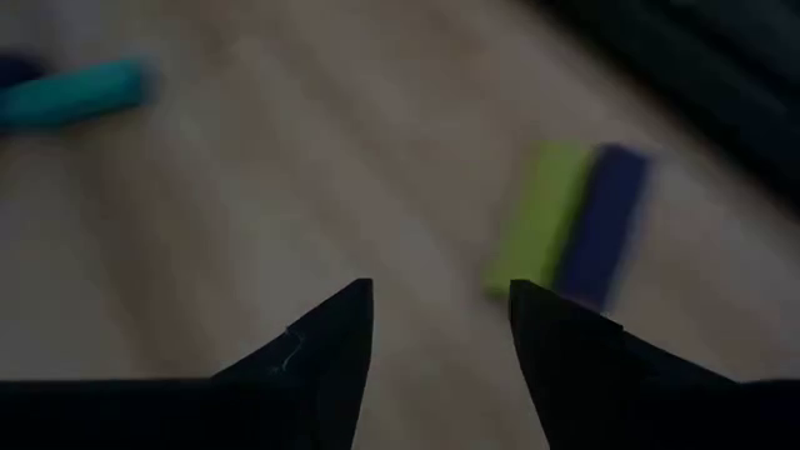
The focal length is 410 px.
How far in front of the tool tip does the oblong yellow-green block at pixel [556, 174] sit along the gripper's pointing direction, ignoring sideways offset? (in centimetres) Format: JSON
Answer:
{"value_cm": 8.2}
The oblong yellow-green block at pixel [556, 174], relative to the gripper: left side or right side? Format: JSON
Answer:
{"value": "right"}
